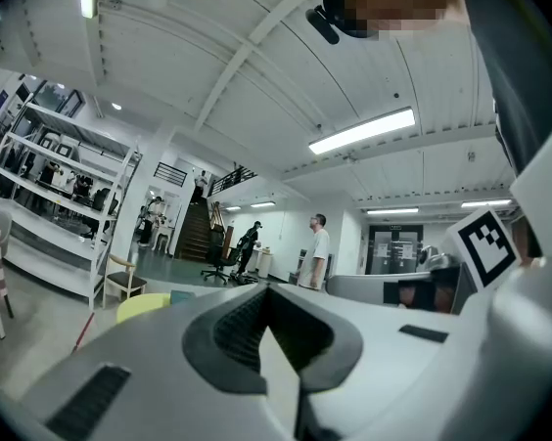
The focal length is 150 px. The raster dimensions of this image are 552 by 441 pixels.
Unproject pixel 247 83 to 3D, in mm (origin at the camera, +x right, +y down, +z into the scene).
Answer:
(-298, -1514, 1234)

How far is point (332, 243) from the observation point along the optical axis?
10.238ft

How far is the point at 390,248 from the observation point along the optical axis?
4.204 m

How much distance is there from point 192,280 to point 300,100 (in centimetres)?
304.3

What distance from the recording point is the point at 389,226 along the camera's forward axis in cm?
438.5

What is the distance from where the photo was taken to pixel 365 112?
4.305 feet

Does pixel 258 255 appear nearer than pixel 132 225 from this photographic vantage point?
No

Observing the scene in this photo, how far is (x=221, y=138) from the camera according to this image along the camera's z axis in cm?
217.0

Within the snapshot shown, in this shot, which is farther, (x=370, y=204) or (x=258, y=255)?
(x=258, y=255)

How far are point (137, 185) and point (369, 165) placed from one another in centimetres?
351.1

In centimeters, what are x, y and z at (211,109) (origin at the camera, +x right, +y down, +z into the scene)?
(-88.0, -156.2, 163.2)

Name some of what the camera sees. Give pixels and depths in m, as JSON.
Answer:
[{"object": "table", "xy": [141, 306], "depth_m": 0.506}]

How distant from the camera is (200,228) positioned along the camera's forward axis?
4.011 m

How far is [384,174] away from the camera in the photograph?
231.8cm

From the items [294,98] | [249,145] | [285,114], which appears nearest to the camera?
[294,98]

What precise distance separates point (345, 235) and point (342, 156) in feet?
5.810

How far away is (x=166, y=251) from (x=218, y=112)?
3.580m

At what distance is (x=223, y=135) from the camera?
85.72 inches
